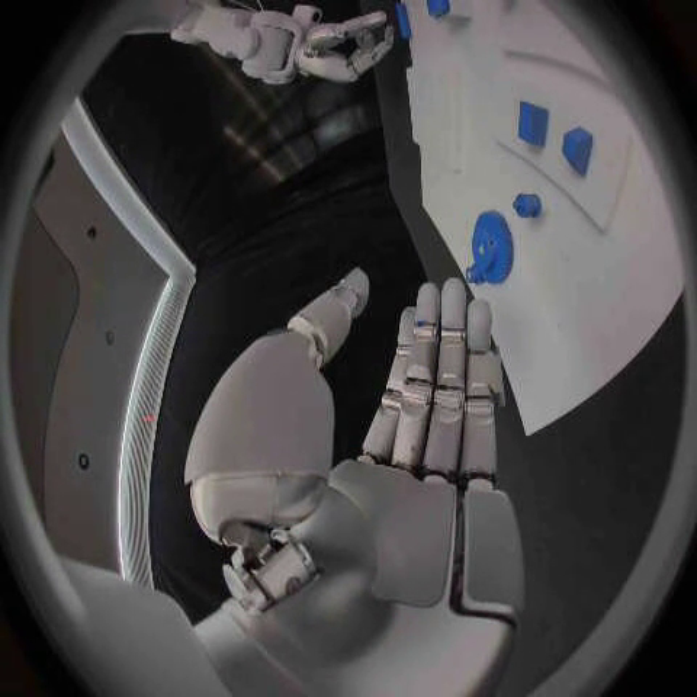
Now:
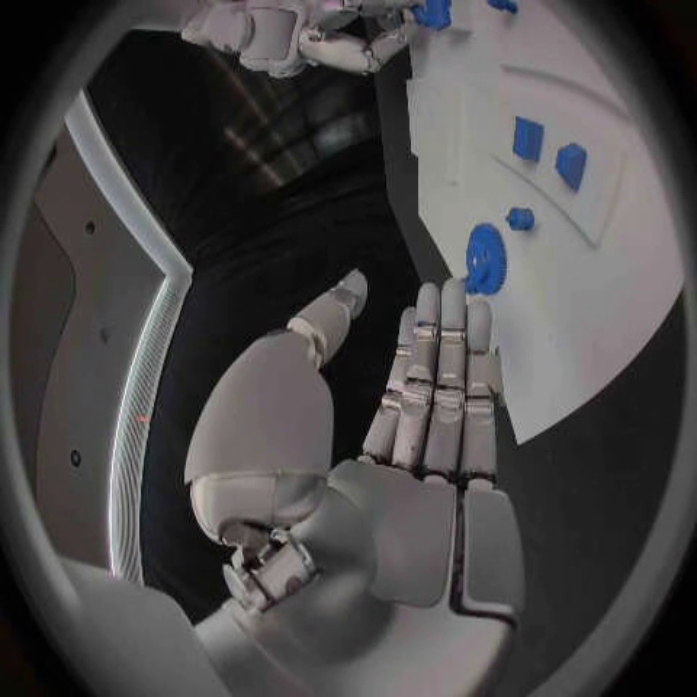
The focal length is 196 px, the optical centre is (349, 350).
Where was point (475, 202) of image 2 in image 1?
[480, 189]
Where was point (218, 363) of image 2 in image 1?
[223, 362]
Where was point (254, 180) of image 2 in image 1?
[255, 177]
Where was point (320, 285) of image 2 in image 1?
[321, 283]
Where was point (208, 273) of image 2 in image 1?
[210, 273]
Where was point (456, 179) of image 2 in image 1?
[460, 166]
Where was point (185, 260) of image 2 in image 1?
[187, 260]
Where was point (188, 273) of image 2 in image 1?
[191, 273]
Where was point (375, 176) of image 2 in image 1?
[376, 168]
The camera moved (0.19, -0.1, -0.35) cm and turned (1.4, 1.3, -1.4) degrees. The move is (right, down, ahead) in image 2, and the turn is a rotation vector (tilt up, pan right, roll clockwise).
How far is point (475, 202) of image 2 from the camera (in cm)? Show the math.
In image 1: (480, 189)
Lens distortion: too large to triangulate
Depth ≈ 16.4 cm
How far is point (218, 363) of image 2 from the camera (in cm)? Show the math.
In image 1: (223, 362)
Lens distortion: too large to triangulate
Depth ≈ 93.6 cm
